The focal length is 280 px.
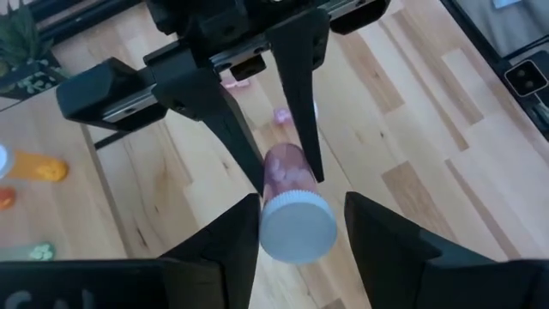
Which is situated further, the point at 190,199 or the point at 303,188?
the point at 190,199

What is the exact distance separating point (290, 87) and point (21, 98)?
47.4 cm

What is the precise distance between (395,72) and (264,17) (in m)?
0.35

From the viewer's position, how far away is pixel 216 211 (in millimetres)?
397

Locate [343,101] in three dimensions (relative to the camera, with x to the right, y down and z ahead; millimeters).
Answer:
(99, -83, 418)

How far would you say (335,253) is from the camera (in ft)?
1.24

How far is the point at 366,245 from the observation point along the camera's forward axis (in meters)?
0.09

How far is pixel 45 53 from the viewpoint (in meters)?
0.39

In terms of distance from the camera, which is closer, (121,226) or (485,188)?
(121,226)

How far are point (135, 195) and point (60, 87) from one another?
310mm

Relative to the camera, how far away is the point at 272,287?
1.225ft

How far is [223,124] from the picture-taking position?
5.32 inches

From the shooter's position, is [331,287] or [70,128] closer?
[70,128]

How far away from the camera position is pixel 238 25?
0.430ft

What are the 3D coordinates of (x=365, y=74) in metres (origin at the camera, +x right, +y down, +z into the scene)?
(0.135, -0.127, 0.424)

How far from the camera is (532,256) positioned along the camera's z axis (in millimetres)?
363

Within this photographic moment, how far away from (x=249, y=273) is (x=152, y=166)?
37.7 centimetres

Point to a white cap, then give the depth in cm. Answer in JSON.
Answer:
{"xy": [298, 225], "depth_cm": 8.8}
